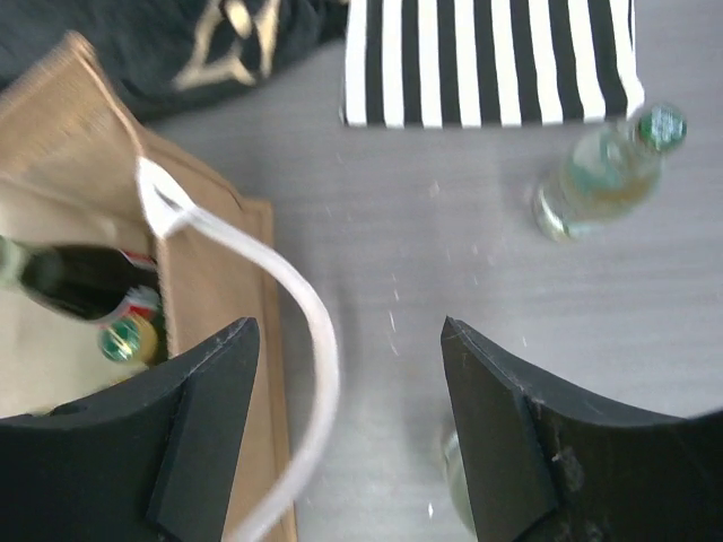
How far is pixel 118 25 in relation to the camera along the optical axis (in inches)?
12.78

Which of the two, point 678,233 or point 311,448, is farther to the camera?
point 678,233

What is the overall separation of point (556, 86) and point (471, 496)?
17.04 inches

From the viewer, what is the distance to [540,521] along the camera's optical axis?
0.075 metres

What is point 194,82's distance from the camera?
398mm

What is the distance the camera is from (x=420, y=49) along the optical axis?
0.456m

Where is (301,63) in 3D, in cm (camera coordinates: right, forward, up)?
(-5.8, 47.4, 22.8)

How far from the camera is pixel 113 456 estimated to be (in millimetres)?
63

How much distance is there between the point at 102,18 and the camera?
317 millimetres

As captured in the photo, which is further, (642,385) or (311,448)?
(642,385)

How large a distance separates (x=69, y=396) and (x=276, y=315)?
180 millimetres

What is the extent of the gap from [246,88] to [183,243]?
312mm

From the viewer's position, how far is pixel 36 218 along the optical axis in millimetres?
306

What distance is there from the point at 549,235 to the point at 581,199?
0.091 m

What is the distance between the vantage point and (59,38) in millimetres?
318

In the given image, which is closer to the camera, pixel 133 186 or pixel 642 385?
pixel 133 186

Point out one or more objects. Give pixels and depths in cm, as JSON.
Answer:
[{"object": "black-and-white striped cloth", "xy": [486, 57], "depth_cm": 44.7}, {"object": "cream strap handle", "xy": [324, 341], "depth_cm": 30.9}]

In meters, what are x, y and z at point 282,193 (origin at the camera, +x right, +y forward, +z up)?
(-0.074, 0.454, 0.084)
